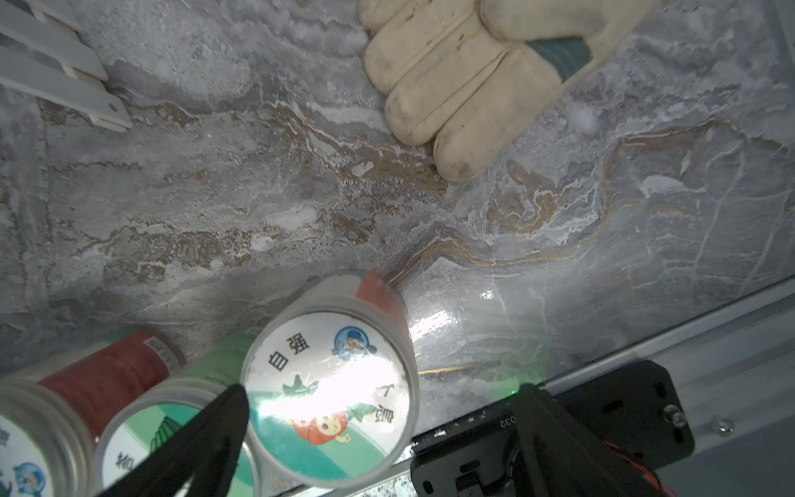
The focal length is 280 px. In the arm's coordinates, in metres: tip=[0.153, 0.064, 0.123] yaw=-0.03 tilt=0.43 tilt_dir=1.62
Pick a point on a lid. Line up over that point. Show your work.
Lid: at (324, 371)
Spot straight below the gripper: (388, 372)
Gap right in the image ≈ -0.026 m
Gap up in the image ≈ -0.001 m
Image right, in the arm's axes = (cos(yaw), sin(yaw)) = (cos(-0.03), sin(-0.03)) = (1.000, -0.030)
Image up, in the arm's axes = (-sin(yaw), cos(yaw)) = (0.030, 1.000)
Move = gap right × image right + gap up × image up = -0.026 × (1.000, -0.030) + (-0.001) × (0.030, 1.000) = (-0.026, 0.000) m
New position = tip + move = (0.153, 0.064) + (-0.026, 0.000) = (0.127, 0.064) m
Length of the move = √((-0.026)² + 0.000²) = 0.026 m
Already lined up (within 0.02 m)? 0.026 ≥ 0.02, so no
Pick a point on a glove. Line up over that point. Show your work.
Glove: at (470, 64)
Spot straight below the gripper: (388, 372)
Gap right in the image ≈ 0.053 m
Gap up in the image ≈ 0.162 m
Image right, in the arm's axes = (cos(yaw), sin(yaw)) = (cos(-0.03), sin(-0.03)) = (1.000, -0.030)
Image up, in the arm's axes = (-sin(yaw), cos(yaw)) = (0.030, 1.000)
Move = gap right × image right + gap up × image up = 0.053 × (1.000, -0.030) + 0.162 × (0.030, 1.000) = (0.058, 0.160) m
New position = tip + move = (0.153, 0.064) + (0.058, 0.160) = (0.211, 0.224) m
Length of the move = √(0.058² + 0.160²) = 0.170 m
Already lined up (within 0.02 m)? 0.170 ≥ 0.02, so no
